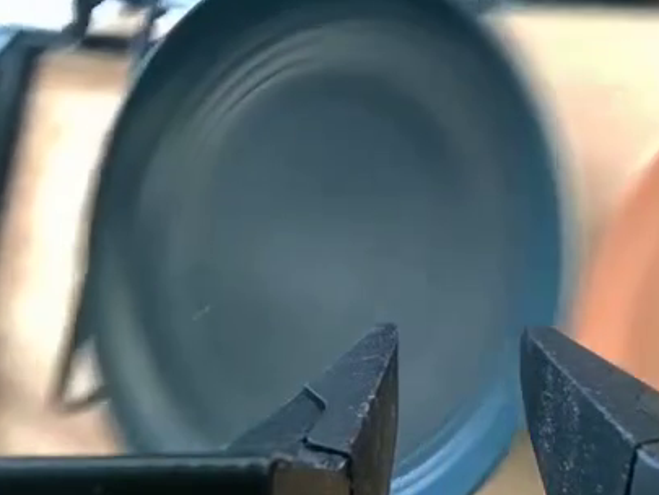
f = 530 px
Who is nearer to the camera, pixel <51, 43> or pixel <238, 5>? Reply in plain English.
Between pixel <238, 5> and pixel <51, 43>, the nearer to the camera turns out to be pixel <238, 5>.
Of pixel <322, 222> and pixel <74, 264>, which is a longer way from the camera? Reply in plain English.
For pixel <322, 222> versus pixel <74, 264>, the deeper object is pixel <74, 264>.
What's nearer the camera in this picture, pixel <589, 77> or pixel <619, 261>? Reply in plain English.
Between pixel <589, 77> and pixel <619, 261>, the one more in the foreground is pixel <619, 261>.
